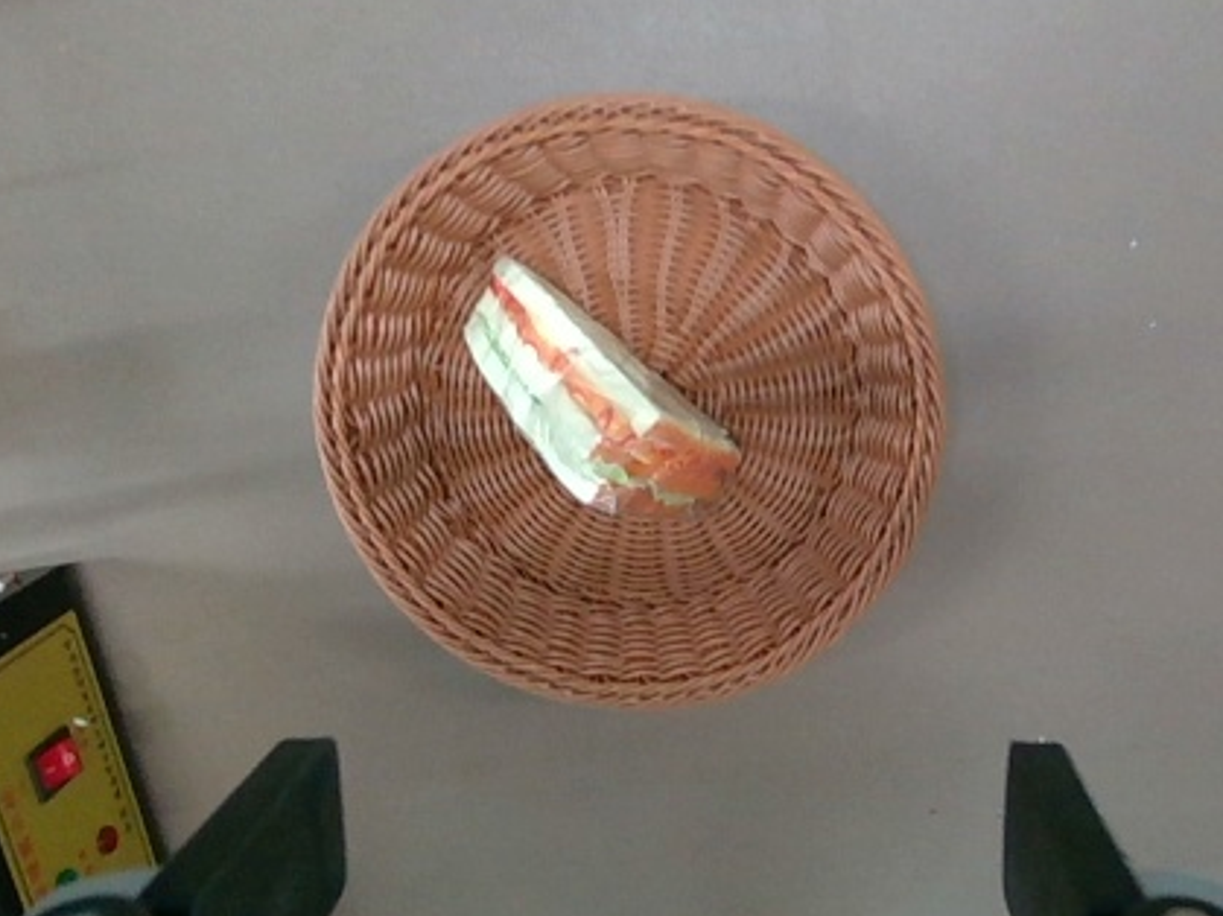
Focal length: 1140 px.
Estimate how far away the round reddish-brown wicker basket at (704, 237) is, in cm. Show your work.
True size ≈ 29.0 cm
Edge pixels: (316, 401), (941, 401)
Size in pixels = 941 − 316 = 625 px
Depth = focal length × true size / size in pixels = 1140 × 29.0 / 625 = 52.9 cm
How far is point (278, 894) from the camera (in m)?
0.129
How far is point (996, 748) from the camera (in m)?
0.628
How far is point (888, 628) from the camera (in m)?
0.612
